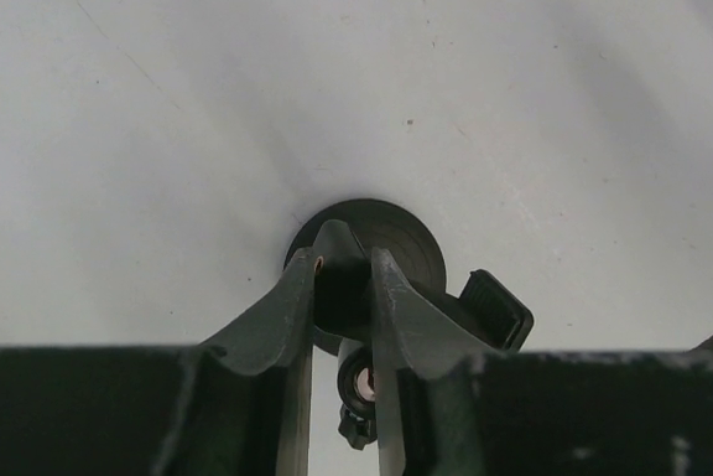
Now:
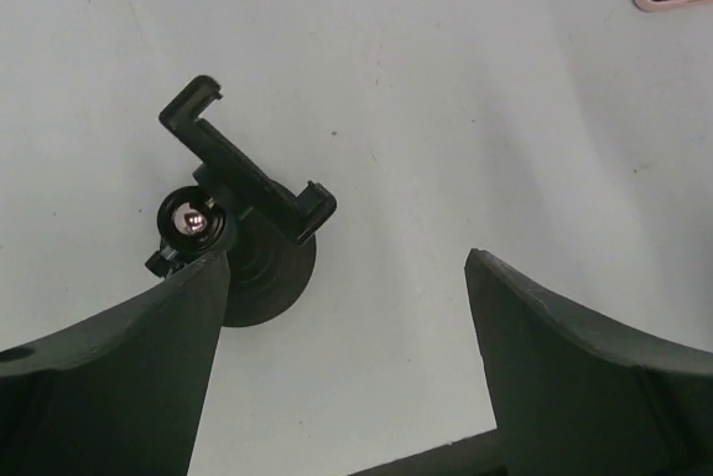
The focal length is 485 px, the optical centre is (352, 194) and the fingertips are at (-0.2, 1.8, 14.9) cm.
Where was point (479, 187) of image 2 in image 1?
[585, 119]
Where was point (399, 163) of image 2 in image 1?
[490, 126]
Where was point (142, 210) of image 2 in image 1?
[252, 278]
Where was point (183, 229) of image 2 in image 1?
[369, 397]
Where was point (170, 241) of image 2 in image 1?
[354, 408]
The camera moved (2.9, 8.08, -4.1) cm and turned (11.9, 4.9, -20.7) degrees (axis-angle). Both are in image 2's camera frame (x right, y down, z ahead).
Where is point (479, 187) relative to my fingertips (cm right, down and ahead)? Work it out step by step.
In image 1: (585, 119)
Lens distortion: small
With the camera's turn undone = (585, 119) rotated by (-11.9, -4.9, 20.7) degrees = (531, 296)
Parallax in y = 296 − 187 = 109 px
Pixels from centre = 296 − 194 = 102 px
Depth = (focal length × move down − pixels from centre × move ahead) ÷ parallax = (485 × 8.08 − 102 × (-4.1)) ÷ 109 = (3918.8 − (-418.2)) ÷ 109 = 4337 ÷ 109 = 39.8 cm
Right of the camera = (x − centre x) × depth ÷ focal length = (479 − 352) × 39.8 ÷ 485 = 10.4 cm
Down from the camera = (y − centre y) × depth ÷ focal length = (187 − 194) × 39.8 ÷ 485 = -0.6 cm
From the fingertips = (right, down, depth) − fingertips = (10.4, -0.6, 39.8) − (-0.2, 1.8, 14.9) = (10.6, -2.4, 24.9) cm
Between the fingers? no
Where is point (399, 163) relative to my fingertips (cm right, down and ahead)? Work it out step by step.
In image 1: (490, 126)
Lens distortion: small
With the camera's turn undone = (490, 126) rotated by (-11.9, -4.9, 20.7) degrees = (444, 270)
Parallax in y = 270 − 163 = 107 px
Pixels from centre = 270 − 194 = 76 px
Depth = (focal length × move down − pixels from centre × move ahead) ÷ parallax = (485 × 8.08 − 76 × (-4.1)) ÷ 107 = (3918.8 − (-311.6)) ÷ 107 = 4230.4 ÷ 107 = 39.5 cm
Right of the camera = (x − centre x) × depth ÷ focal length = (399 − 352) × 39.5 ÷ 485 = 3.8 cm
Down from the camera = (y − centre y) × depth ÷ focal length = (163 − 194) × 39.5 ÷ 485 = -2.5 cm
From the fingertips = (right, down, depth) − fingertips = (3.8, -2.5, 39.5) − (-0.2, 1.8, 14.9) = (4.0, -4.3, 24.6) cm
Between the fingers? no
